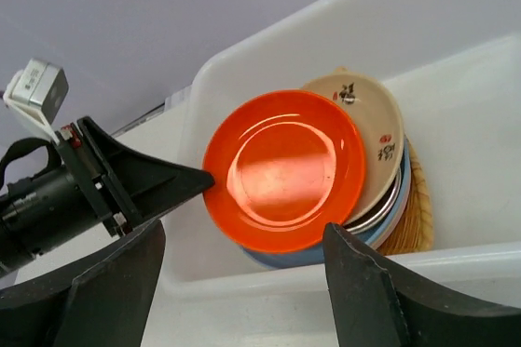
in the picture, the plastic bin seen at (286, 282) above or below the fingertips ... below
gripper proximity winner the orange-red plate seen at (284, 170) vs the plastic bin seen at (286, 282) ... the plastic bin
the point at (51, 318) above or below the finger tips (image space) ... below
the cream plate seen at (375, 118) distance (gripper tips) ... 8.2 inches
